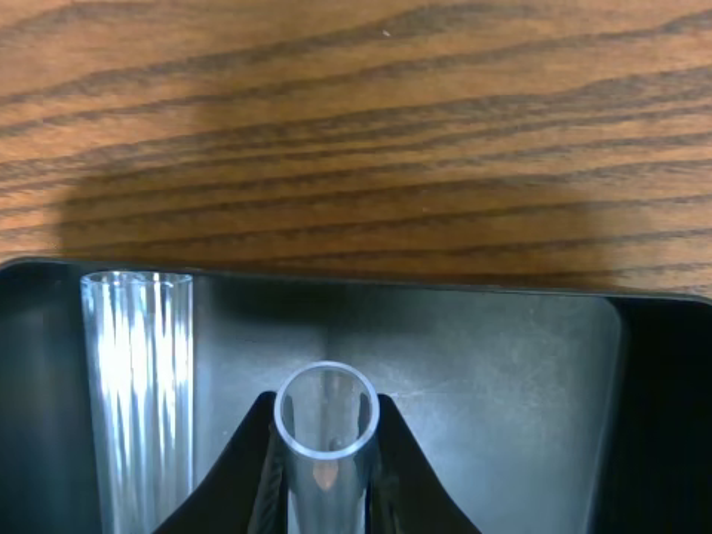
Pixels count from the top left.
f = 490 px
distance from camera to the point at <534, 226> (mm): 146
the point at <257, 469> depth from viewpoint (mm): 72
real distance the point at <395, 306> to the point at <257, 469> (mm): 86
